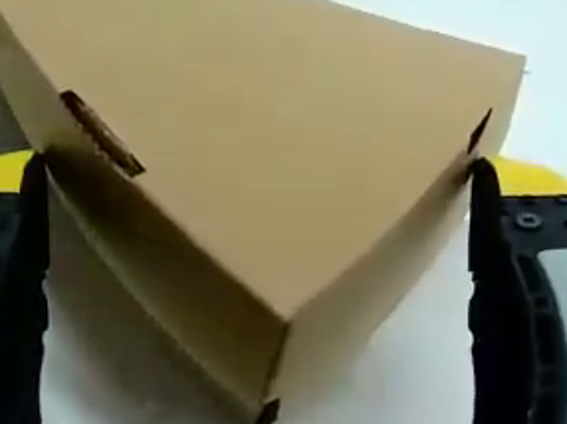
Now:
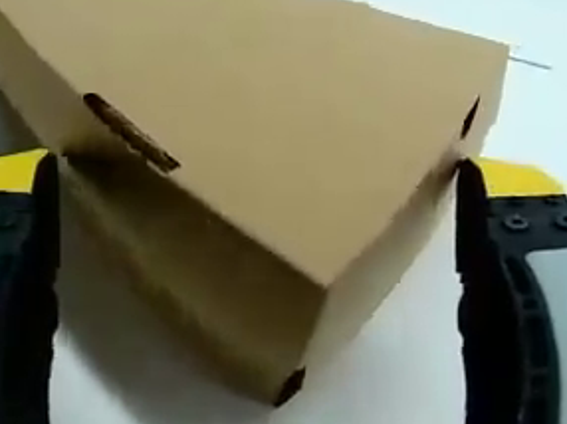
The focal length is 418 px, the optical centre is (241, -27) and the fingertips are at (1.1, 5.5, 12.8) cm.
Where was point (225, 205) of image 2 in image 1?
[192, 225]
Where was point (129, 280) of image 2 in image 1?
[113, 287]
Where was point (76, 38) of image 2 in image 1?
[65, 43]
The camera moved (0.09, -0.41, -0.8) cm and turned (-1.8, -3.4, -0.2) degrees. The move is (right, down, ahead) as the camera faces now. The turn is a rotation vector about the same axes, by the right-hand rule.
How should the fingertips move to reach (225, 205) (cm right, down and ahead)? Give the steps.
Same point in image 1: (192, 225)
Lens distortion: too large to triangulate
Estimated depth: about 6.8 cm
Right of the camera: about -0.3 cm
Down from the camera: about 4.3 cm
Offset = (right, down, depth) - fingertips = (-0.3, 4.3, 6.8) - (1.1, 5.5, 12.8) = (-1.4, -1.2, -6.0) cm
Would closing now pinch that exact spot? no
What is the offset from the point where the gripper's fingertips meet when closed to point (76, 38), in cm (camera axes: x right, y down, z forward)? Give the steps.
Same point in image 1: (65, 43)
Lens distortion: too large to triangulate
Estimated depth: about 13.8 cm
Right of the camera: about -5.8 cm
Down from the camera: about 2.3 cm
Offset = (right, down, depth) - fingertips = (-5.8, 2.3, 13.8) - (1.1, 5.5, 12.8) = (-6.9, -3.2, 1.0) cm
Would closing now pinch that exact spot? no
